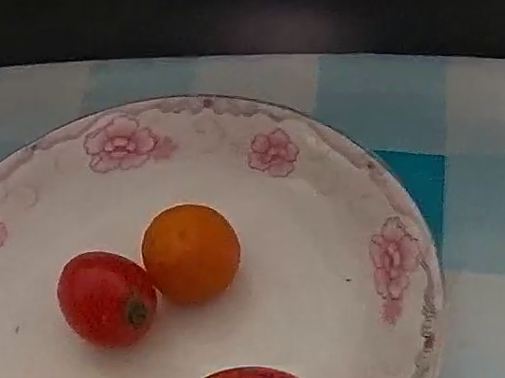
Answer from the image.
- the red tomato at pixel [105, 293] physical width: 3.2 centimeters
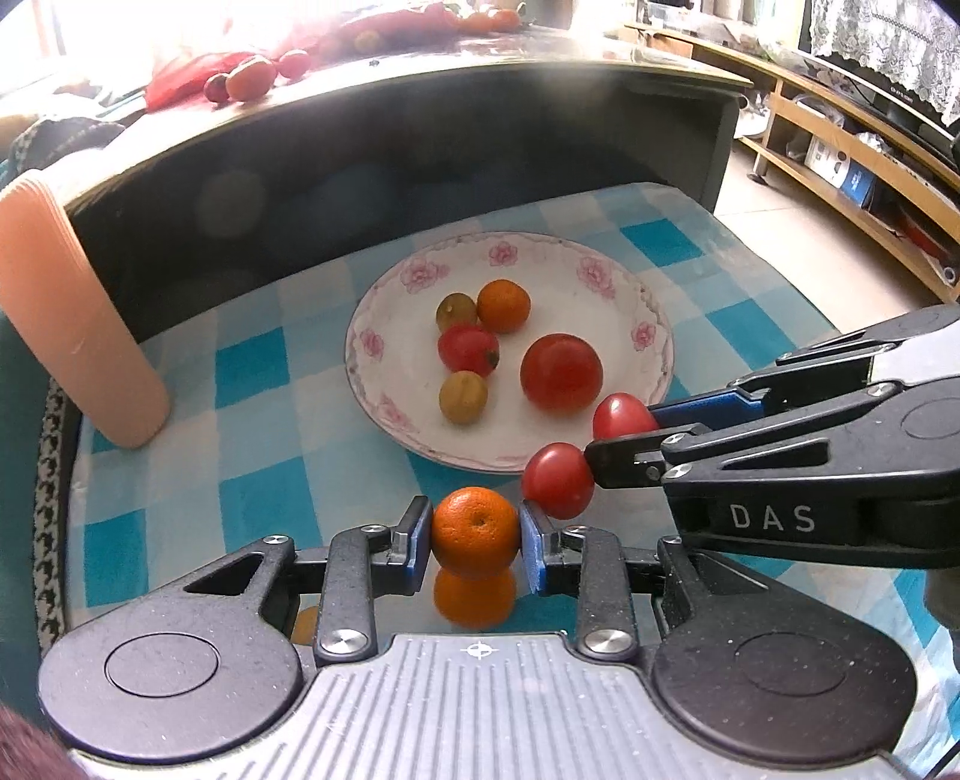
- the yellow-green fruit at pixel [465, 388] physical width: 2.4 centimeters
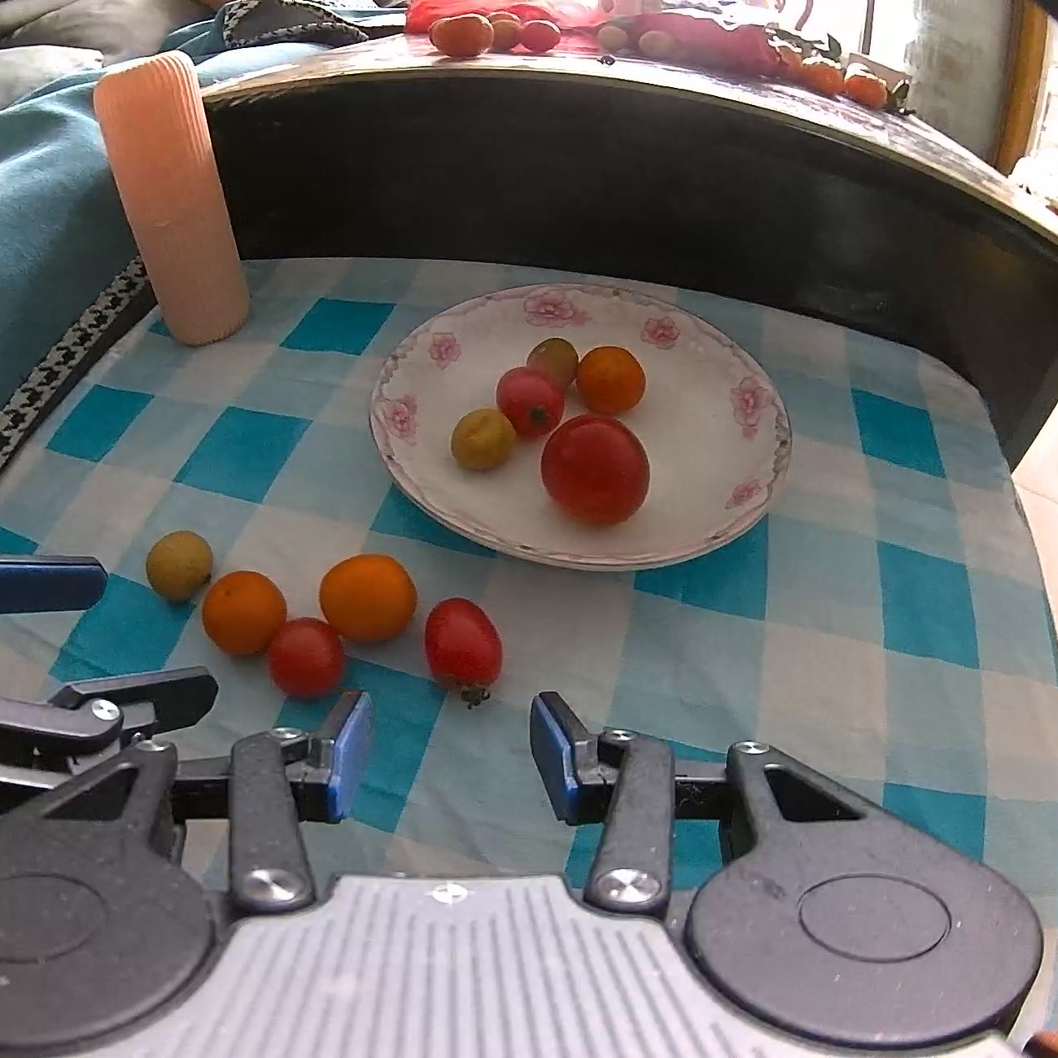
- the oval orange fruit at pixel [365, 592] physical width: 3.3 centimeters
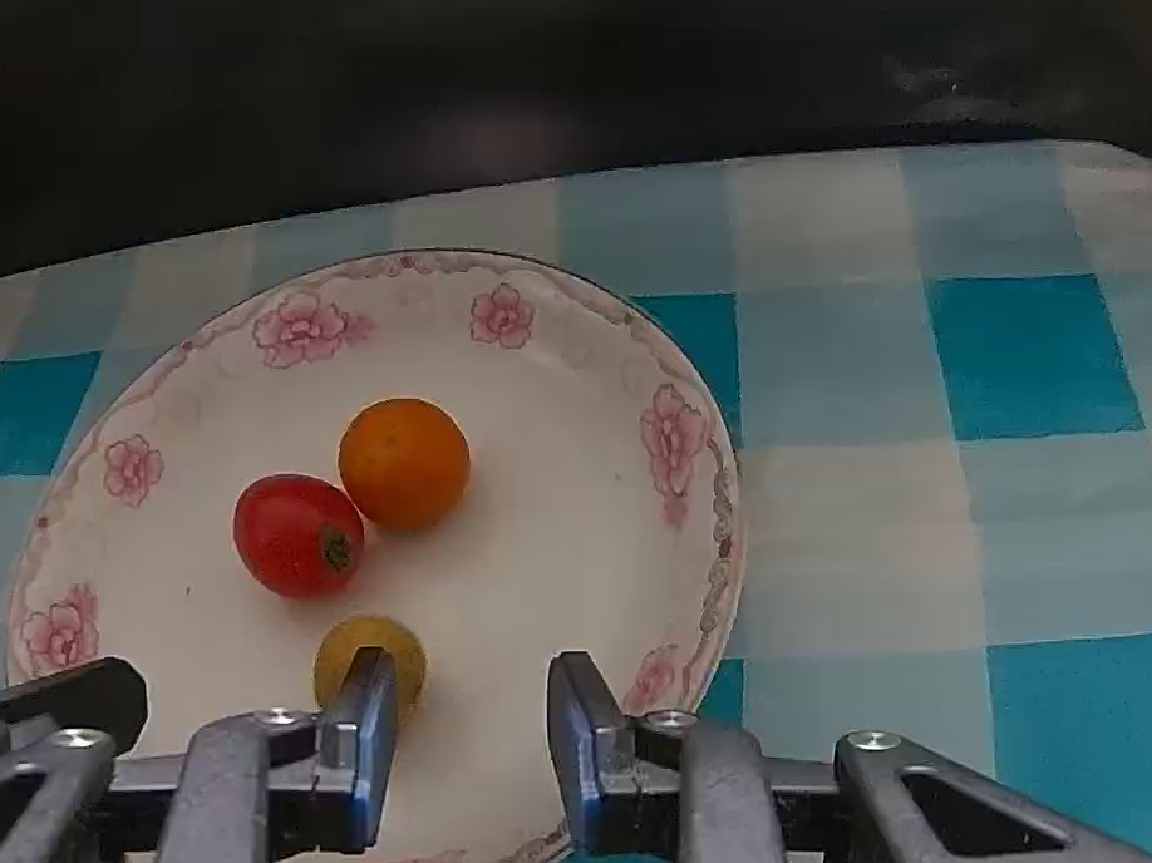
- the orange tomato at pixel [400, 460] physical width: 3.1 centimeters
